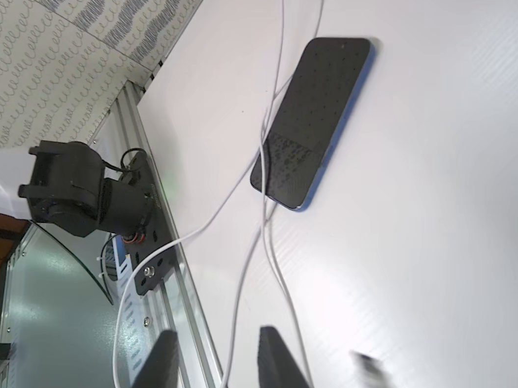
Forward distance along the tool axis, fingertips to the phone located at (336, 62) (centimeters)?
23.4 centimetres
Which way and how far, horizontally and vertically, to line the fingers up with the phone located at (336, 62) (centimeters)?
10.4 centimetres right / 2.9 centimetres up
